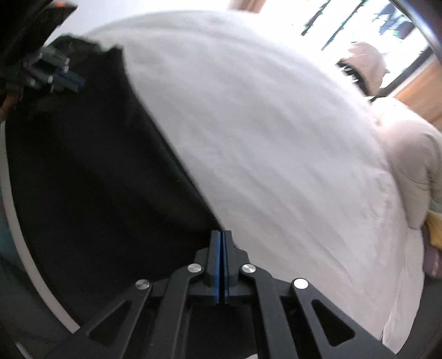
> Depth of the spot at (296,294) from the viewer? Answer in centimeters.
about 6.1 centimeters
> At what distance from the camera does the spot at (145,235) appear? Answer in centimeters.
about 15.2 centimeters
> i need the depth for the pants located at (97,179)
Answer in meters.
about 0.143 meters
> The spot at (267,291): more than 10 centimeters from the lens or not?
no
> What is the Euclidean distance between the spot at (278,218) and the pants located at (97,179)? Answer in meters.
about 0.218 meters
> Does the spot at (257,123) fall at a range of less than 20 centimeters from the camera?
no
